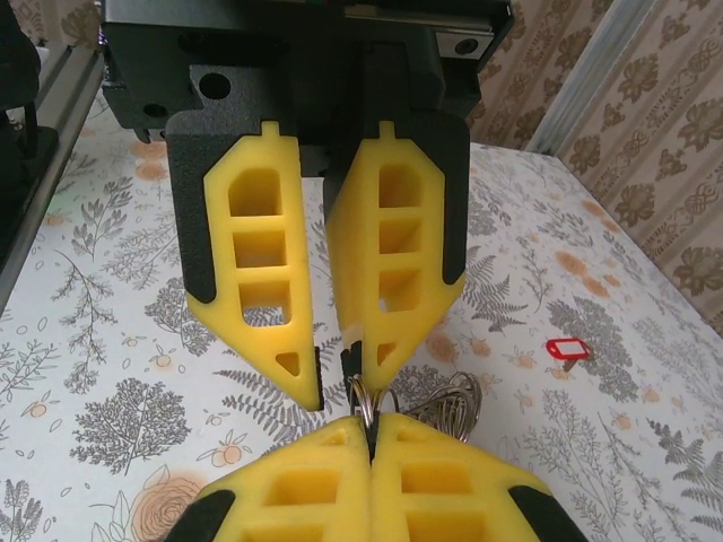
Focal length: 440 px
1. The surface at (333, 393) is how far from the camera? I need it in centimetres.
about 31.8 centimetres
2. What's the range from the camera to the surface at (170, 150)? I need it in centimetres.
about 8.8 centimetres
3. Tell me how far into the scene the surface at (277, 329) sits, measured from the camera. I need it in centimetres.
about 9.6 centimetres
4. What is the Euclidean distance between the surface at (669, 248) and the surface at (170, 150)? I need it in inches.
about 28.1 inches
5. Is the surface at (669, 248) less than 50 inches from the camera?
yes
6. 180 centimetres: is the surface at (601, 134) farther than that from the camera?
no
